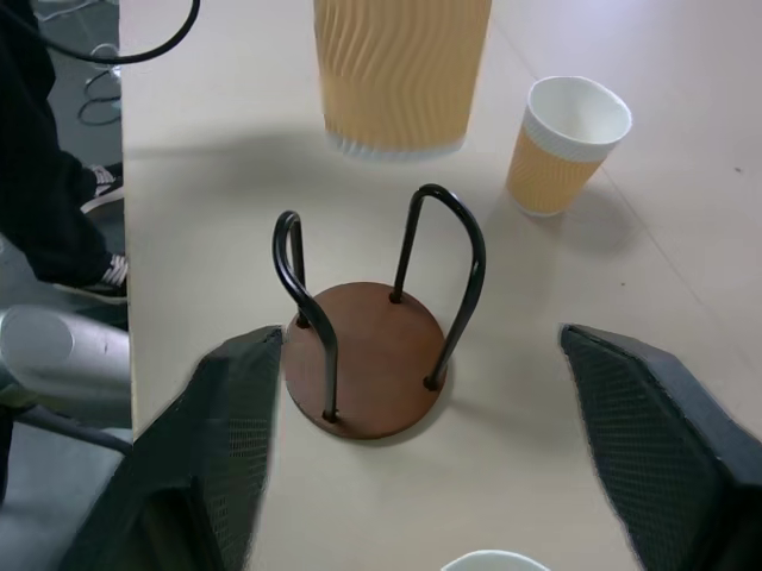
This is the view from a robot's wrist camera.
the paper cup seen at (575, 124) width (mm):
64
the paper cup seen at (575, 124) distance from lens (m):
0.354
